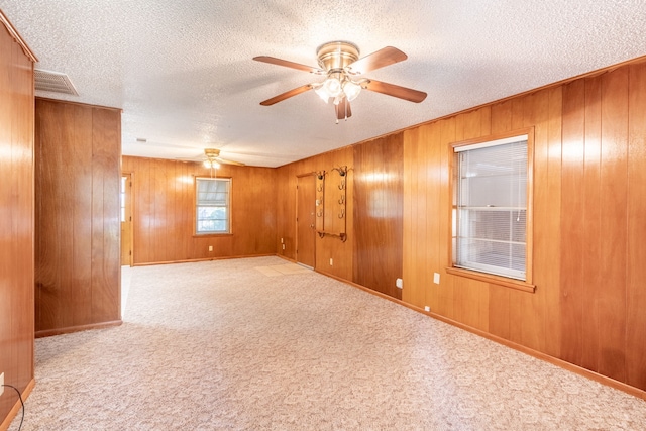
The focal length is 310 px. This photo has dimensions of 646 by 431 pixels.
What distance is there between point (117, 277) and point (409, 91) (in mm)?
3569

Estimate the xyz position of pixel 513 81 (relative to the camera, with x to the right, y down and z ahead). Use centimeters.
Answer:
(161, -114, 263)

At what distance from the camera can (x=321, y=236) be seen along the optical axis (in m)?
6.41

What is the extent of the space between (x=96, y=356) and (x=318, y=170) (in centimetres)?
476

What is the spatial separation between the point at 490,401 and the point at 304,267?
498cm

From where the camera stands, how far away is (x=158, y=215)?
7.03 meters

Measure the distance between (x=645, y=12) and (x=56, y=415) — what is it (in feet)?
13.6

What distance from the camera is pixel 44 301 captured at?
318cm

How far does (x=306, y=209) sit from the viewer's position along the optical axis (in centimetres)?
708

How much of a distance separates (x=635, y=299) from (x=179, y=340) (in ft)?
12.6

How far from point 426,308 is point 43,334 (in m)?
4.21

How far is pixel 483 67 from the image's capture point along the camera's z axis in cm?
237

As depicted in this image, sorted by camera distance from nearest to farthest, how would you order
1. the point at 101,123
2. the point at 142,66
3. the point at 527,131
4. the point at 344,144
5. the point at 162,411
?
the point at 162,411, the point at 142,66, the point at 527,131, the point at 101,123, the point at 344,144

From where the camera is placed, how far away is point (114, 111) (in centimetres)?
348

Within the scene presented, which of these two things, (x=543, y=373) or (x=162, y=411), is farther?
(x=543, y=373)

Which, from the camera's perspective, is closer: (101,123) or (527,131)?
(527,131)

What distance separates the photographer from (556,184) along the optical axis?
271cm

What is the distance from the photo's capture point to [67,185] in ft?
10.7

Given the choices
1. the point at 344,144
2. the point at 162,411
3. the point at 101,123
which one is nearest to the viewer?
the point at 162,411

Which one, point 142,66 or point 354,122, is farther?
point 354,122

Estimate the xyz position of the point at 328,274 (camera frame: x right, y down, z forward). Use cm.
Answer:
(11, 115, 609)

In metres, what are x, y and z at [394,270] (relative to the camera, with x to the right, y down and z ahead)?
(1.03, 0.79, 4.48)

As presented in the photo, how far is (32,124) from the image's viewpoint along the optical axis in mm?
2273
